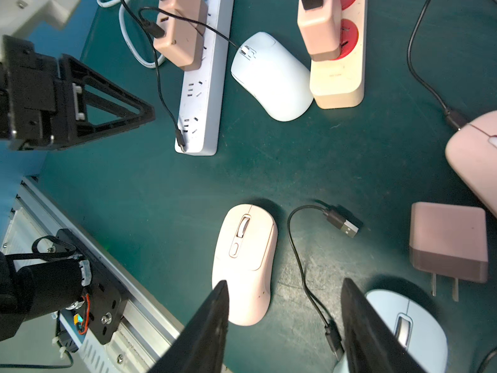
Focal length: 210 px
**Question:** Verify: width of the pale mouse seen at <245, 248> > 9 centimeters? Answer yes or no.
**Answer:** no

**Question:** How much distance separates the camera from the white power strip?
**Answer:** 25.7 centimeters

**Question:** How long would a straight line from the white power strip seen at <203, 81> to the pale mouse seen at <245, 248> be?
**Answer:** 19.0 centimeters

